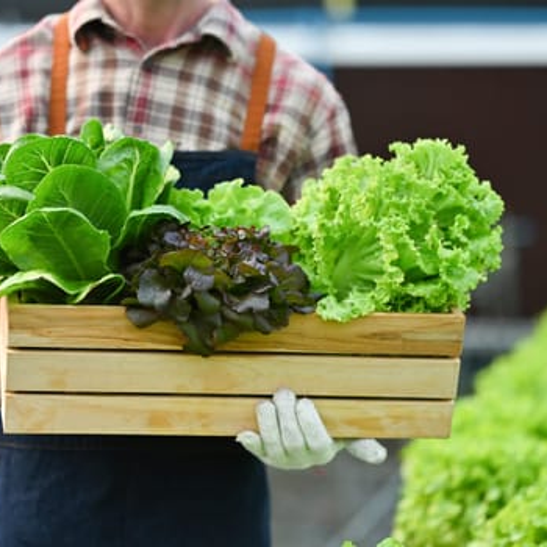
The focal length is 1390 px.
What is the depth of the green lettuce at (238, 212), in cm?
246.5
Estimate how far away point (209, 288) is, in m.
2.197
